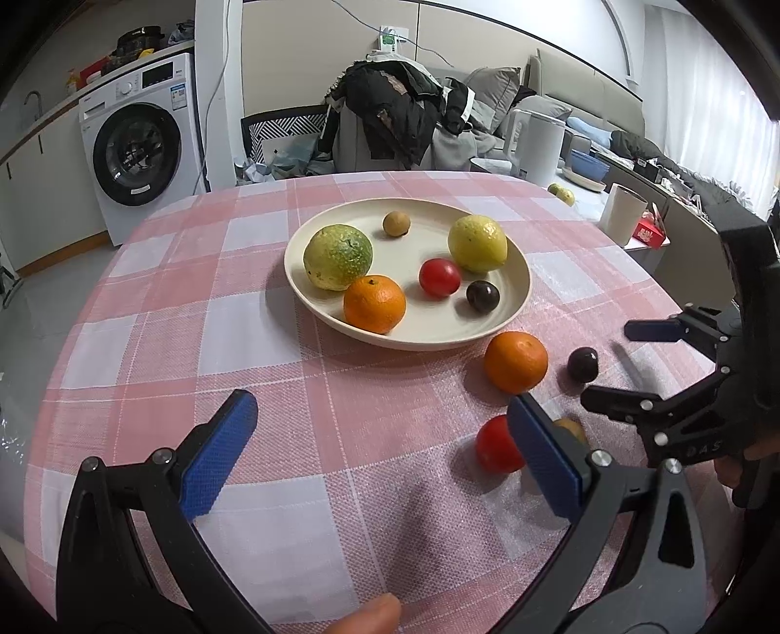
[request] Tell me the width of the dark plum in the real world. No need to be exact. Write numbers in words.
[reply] twenty-five millimetres
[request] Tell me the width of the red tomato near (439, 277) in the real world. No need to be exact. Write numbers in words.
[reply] twenty-nine millimetres
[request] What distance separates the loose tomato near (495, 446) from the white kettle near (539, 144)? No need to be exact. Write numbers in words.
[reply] eight hundred sixty-two millimetres
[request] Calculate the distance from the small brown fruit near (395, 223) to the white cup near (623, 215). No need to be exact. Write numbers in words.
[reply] five hundred eighty-three millimetres
